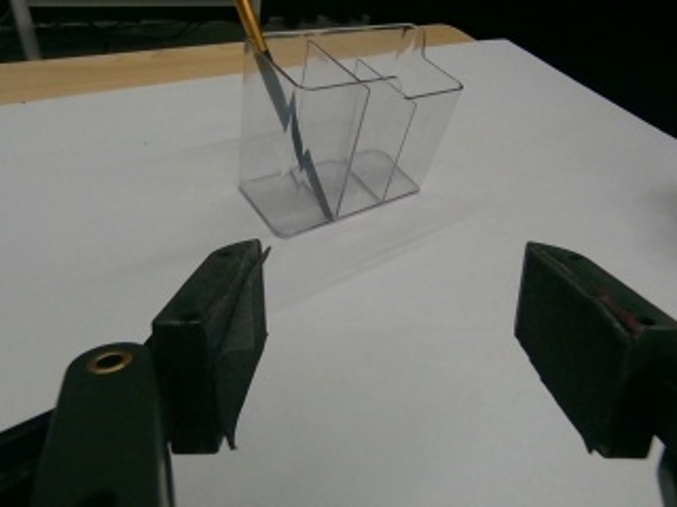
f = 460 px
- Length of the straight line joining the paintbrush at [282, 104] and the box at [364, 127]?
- 5.1 centimeters
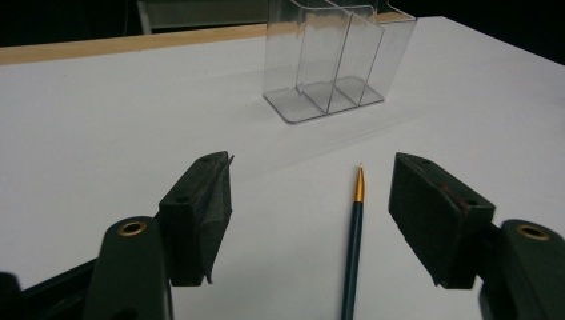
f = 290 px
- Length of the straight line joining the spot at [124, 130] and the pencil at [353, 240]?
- 19.7 centimeters
